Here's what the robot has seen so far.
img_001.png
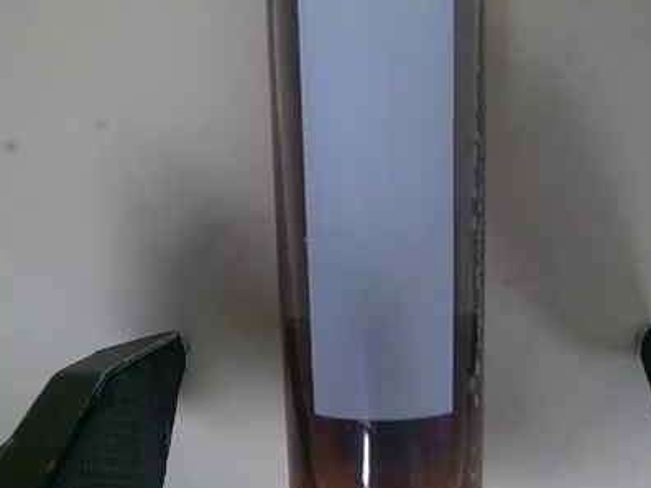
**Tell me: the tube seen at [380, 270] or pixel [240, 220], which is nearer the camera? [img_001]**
That would be the tube seen at [380, 270].

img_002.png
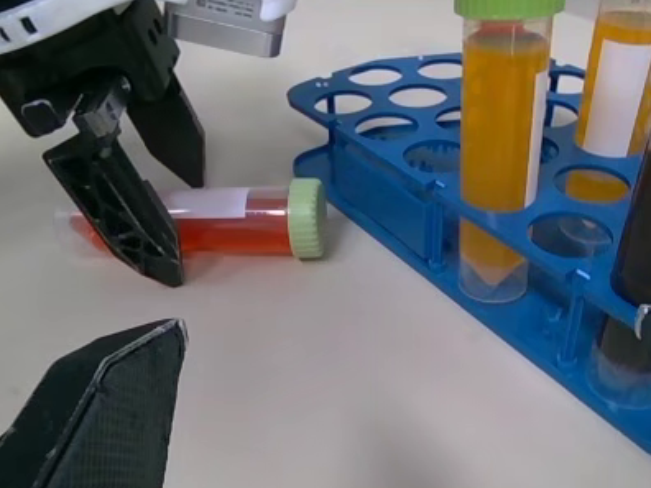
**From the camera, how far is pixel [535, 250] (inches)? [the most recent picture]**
Roughly 8.6in.

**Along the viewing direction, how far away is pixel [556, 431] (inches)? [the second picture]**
Approximately 8.1in.

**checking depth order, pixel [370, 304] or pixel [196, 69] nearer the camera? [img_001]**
Pixel [370, 304] sits closer.

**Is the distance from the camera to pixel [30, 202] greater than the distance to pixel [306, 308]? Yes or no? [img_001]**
Yes.

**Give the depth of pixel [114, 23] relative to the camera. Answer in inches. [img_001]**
Maybe 4.1in.

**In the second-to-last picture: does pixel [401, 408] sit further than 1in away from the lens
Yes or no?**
Yes.

